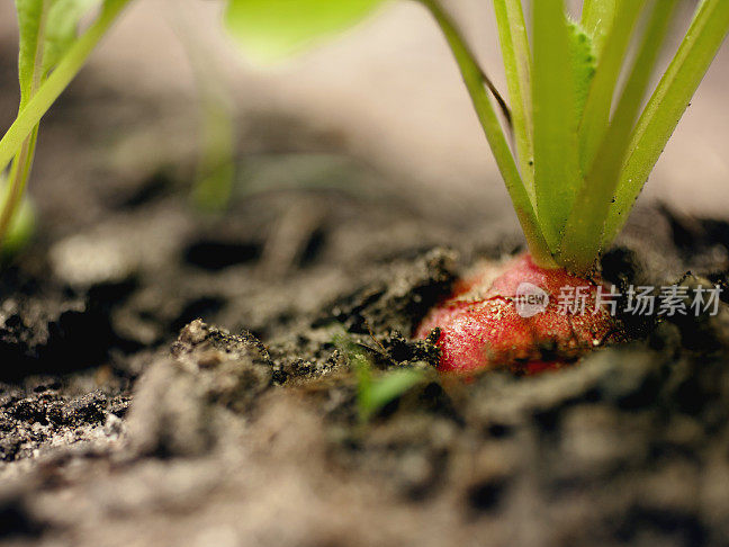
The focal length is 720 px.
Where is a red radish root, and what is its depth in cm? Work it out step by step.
Pixel: (518, 317)
Opposite edges: (416, 333), (610, 306)
Size in pixels = √((610 − 416)² + (333 − 306)²) = 196 px
True size ≈ 2.8 cm
Depth = focal length × true size / size in pixels = 720 × 2.8 / 196 = 10.3 cm
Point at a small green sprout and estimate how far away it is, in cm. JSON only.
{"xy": [372, 382], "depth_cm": 8.6}
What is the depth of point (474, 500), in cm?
7.1
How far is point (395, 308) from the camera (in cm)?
11.7
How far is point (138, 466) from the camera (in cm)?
8.0
